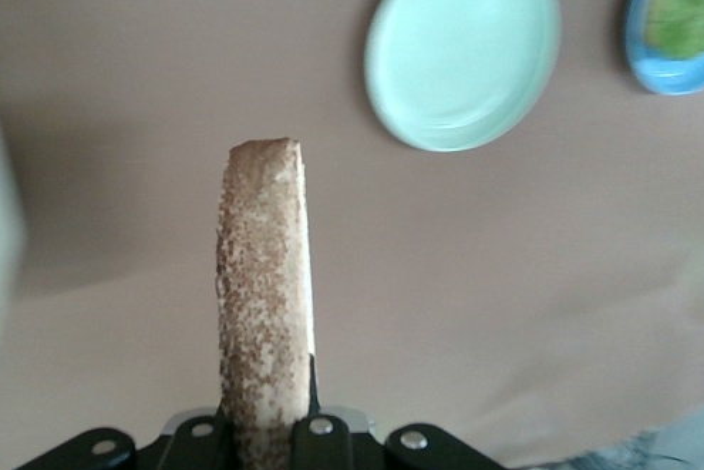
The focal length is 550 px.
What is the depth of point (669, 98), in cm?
66.7
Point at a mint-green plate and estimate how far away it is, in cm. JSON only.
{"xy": [464, 42], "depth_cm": 53.4}
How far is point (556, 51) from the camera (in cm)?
58.6
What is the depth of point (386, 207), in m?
0.589
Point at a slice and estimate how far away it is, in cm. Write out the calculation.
Pixel: (265, 252)
Opposite edges: (220, 328), (312, 323)
Size in pixels = sqrt((312 - 220)**2 + (328 - 323)**2) = 92 px
Actual size ~ 2.1 cm
Distance from the camera = focal length * actual size / size in pixels = 550 * 2.1 / 92 = 12.6 cm
